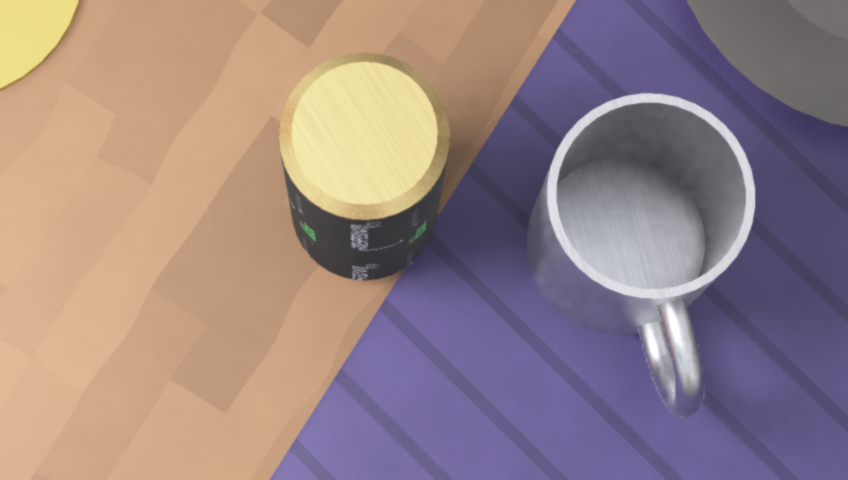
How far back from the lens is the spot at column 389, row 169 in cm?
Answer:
70.1
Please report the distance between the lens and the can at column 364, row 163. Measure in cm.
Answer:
70.1
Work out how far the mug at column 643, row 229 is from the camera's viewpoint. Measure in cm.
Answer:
83.3
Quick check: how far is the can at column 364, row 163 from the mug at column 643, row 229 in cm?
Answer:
16.6
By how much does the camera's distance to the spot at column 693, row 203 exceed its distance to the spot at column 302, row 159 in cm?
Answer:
13.4
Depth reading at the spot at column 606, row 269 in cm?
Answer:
83.0
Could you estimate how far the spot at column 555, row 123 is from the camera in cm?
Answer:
84.3
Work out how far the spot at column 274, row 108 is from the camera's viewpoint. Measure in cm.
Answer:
84.0
